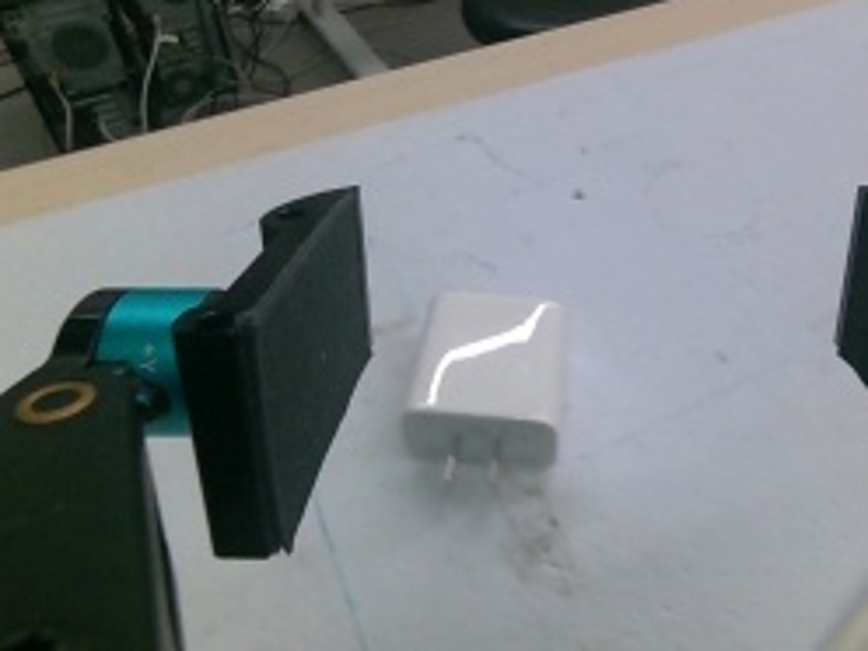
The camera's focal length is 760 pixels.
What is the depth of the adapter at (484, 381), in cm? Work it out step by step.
True size ≈ 5.5 cm
Opposite edges: (480, 461), (489, 294)
Size in pixels = √((489 − 480)² + (461 − 294)²) = 167 px
Depth = focal length × true size / size in pixels = 760 × 5.5 / 167 = 25.0 cm
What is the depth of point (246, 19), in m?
1.80
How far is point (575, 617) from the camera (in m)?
0.21
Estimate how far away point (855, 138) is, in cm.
37.3
